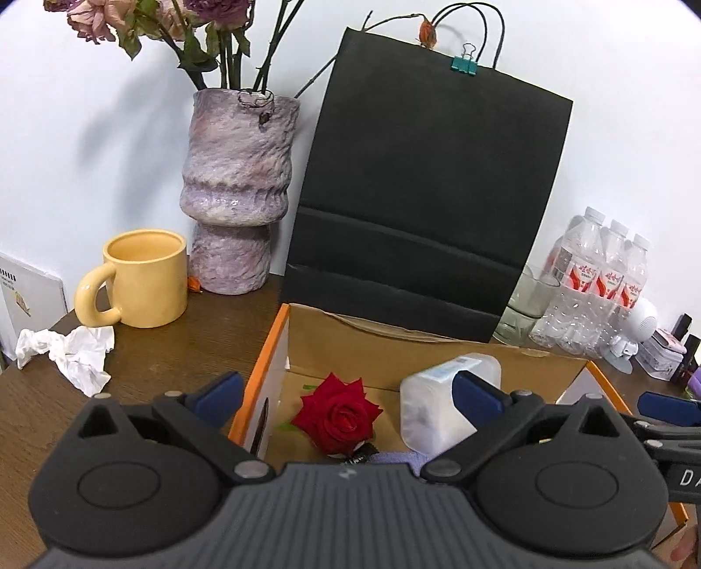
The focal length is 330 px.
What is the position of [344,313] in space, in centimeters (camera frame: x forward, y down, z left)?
(36.9, 2.3, 0.5)

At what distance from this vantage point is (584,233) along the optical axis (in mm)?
380

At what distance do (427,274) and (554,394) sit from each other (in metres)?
0.206

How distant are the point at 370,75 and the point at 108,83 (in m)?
0.472

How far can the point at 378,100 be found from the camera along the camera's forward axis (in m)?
0.280

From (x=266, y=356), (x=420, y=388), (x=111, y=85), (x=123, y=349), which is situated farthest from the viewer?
(x=111, y=85)

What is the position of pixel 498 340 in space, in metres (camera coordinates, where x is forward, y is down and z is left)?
(0.431, 0.068, -0.215)

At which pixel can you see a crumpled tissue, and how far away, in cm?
(75, 355), 21.1 cm

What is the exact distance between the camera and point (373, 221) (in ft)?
1.083

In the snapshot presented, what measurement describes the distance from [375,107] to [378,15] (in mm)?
183

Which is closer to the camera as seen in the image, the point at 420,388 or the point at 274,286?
the point at 420,388

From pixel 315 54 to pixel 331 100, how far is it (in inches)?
5.55

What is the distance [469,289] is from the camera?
34.7 centimetres

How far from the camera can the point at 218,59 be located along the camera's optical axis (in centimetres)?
26.2

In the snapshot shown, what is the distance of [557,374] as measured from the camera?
294 millimetres

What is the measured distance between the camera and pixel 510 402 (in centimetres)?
9.6

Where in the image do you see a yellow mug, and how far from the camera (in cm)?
(140, 280), 26.8 cm

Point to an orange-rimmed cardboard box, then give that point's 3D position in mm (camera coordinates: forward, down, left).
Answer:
(267, 352), at (204, 38, 53)

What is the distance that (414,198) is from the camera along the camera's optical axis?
0.316m

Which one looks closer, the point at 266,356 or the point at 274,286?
the point at 266,356
